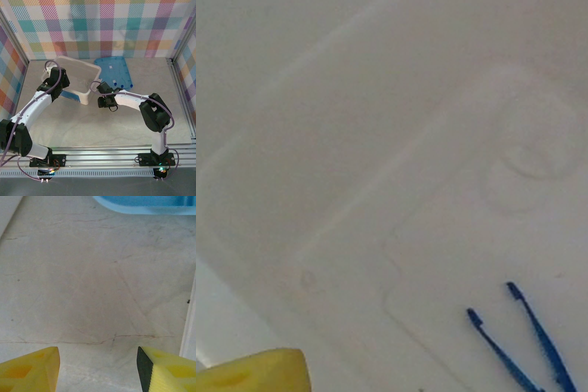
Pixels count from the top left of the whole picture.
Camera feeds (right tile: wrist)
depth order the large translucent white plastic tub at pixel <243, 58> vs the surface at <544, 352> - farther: the surface at <544, 352>
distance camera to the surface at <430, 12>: 248 millimeters
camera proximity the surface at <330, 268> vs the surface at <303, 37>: the surface at <303, 37>
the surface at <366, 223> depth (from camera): 311 millimeters
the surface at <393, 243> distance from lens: 307 millimeters
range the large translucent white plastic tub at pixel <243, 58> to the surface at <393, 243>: 145 millimeters
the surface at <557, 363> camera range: 277 millimeters
